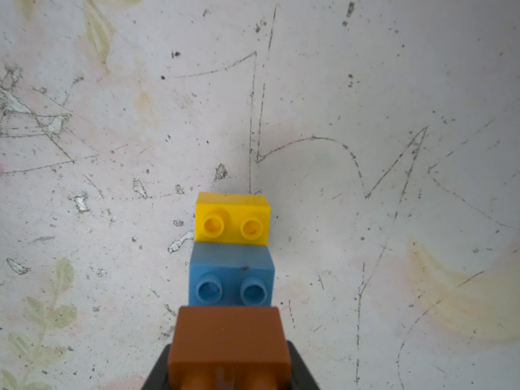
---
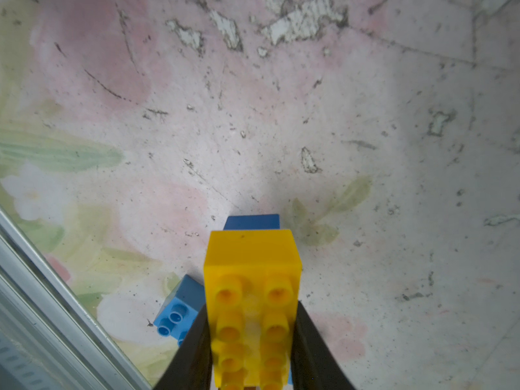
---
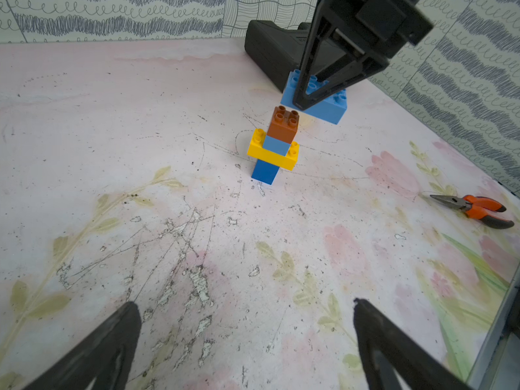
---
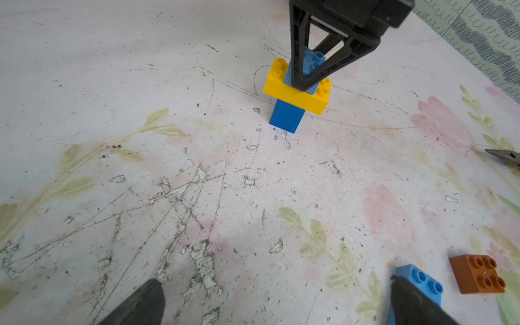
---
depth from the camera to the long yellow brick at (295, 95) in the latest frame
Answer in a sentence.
The long yellow brick at (295, 95) in the latest frame sits 8.9 in from the camera.

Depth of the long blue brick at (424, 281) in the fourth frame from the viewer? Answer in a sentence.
The range from the camera to the long blue brick at (424, 281) in the fourth frame is 7.5 in.

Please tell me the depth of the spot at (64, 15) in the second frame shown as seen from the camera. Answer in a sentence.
The range from the camera to the spot at (64, 15) in the second frame shown is 4.0 in.

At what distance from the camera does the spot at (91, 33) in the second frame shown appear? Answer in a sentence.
The image puts the spot at (91, 33) in the second frame shown at a depth of 4.1 in.

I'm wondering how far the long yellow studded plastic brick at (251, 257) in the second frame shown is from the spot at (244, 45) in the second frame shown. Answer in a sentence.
The Euclidean distance from the spot at (244, 45) in the second frame shown to the long yellow studded plastic brick at (251, 257) in the second frame shown measures 3.5 in.

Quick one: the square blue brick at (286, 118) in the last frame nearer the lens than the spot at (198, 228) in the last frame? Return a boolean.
False

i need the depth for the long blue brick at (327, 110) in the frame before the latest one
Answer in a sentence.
The long blue brick at (327, 110) in the frame before the latest one sits 8.9 in from the camera.

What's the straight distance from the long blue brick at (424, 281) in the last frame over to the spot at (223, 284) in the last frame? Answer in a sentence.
The 3D distance between the long blue brick at (424, 281) in the last frame and the spot at (223, 284) in the last frame comes to 6.6 in.

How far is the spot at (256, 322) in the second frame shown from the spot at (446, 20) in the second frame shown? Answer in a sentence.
A straight line from the spot at (256, 322) in the second frame shown to the spot at (446, 20) in the second frame shown would be 5.4 in long.

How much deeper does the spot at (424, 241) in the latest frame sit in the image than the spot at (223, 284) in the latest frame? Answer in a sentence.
The additional distance from the camera to the spot at (424, 241) in the latest frame, beyond the spot at (223, 284) in the latest frame, is 2.1 in.

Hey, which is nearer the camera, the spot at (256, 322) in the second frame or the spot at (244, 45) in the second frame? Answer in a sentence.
The spot at (256, 322) in the second frame and the spot at (244, 45) in the second frame differ in depth, and the closer of them is the spot at (256, 322) in the second frame.

